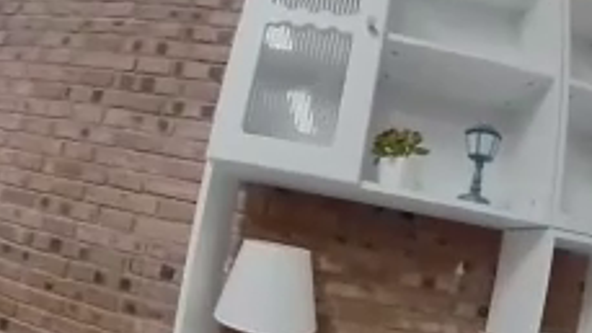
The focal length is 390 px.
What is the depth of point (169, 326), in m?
1.027
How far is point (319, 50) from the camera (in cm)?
75.5
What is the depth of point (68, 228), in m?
1.050
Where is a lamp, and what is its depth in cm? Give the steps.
Position in the image: (264, 303)
Edges: (223, 323), (314, 323)
Size in pixels = 314 − 223 = 91 px
Actual size ≈ 17.7 cm
Distance from the camera = focal length × actual size ÷ size in pixels = 390 × 17.7 ÷ 91 = 75.9 cm
